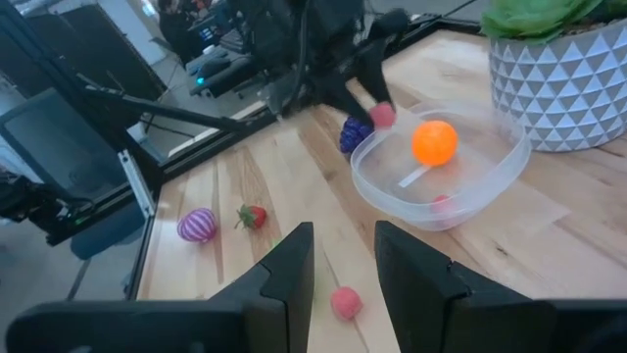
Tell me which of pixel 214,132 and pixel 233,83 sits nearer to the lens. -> Pixel 214,132
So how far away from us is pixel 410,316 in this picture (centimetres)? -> 7.5 cm
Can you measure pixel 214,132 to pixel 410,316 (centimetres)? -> 74.5 cm
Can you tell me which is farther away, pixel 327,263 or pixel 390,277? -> Pixel 327,263
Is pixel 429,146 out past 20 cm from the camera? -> Yes
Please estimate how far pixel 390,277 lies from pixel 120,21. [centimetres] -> 514.4 cm
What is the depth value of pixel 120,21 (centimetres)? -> 406.7 cm
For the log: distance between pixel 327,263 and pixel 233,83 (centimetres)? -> 84.0 cm
